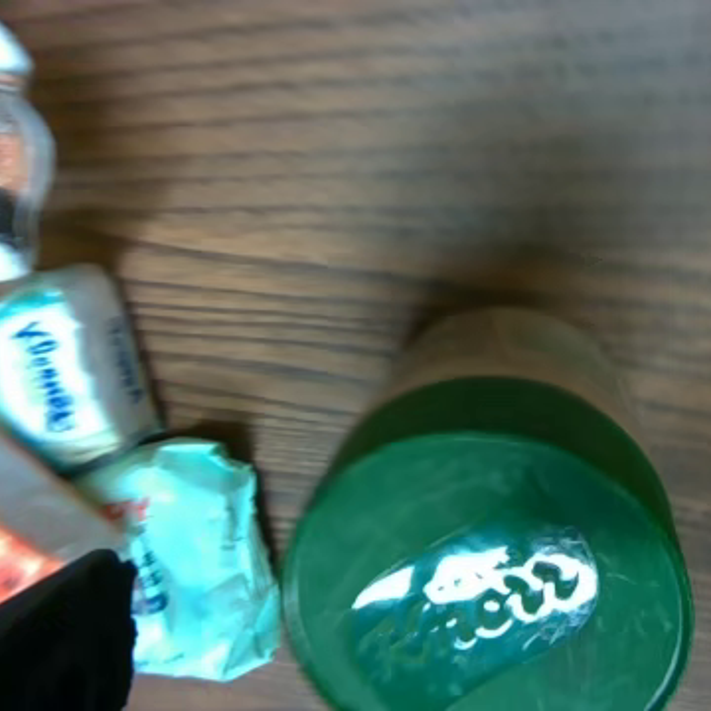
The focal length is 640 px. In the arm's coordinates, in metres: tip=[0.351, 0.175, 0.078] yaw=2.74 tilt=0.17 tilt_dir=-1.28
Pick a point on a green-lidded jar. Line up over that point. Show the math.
Green-lidded jar: pixel (486, 589)
Going straight down, the gripper lands at: (447, 587)
Error right in the picture ≈ 0.006 m
Error up in the picture ≈ 0.001 m
Picture right, in the arm's axes = (cos(yaw), sin(yaw)) = (cos(2.74), sin(2.74)) = (-0.920, 0.391)
Picture up, in the arm's axes = (-sin(yaw), cos(yaw)) = (-0.391, -0.920)
Move = error right × picture right + error up × picture up = 0.006 × (-0.920, 0.391) + 0.001 × (-0.391, -0.920) = (-0.006, 0.001) m
Goal = tip + move = (0.351, 0.175) + (-0.006, 0.001) = (0.345, 0.176) m
Length of the move = √((-0.006)² + 0.001²) = 0.006 m
Lined up before moving (within 0.02 m)? 0.006 < 0.02, so yes
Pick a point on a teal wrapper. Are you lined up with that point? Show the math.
Teal wrapper: pixel (170, 490)
Going straight down, the gripper lands at: (447, 587)
Error right in the picture ≈ -0.084 m
Error up in the picture ≈ -0.026 m, after correcting for the viewing angle (in raw pixels, the point is above the landing spot)
Picture right, in the arm's axes = (cos(yaw), sin(yaw)) = (cos(2.74), sin(2.74)) = (-0.920, 0.391)
Picture up, in the arm's axes = (-sin(yaw), cos(yaw)) = (-0.391, -0.920)
Move = error right × picture right + error up × picture up = -0.084 × (-0.920, 0.391) + (-0.026) × (-0.391, -0.920) = (0.087, -0.009) m
Goal = tip + move = (0.351, 0.175) + (0.087, -0.009) = (0.438, 0.166) m
Length of the move = √(0.087² + (-0.009)²) = 0.087 m
Lined up (within 0.02 m)? 0.087 ≥ 0.02, so no
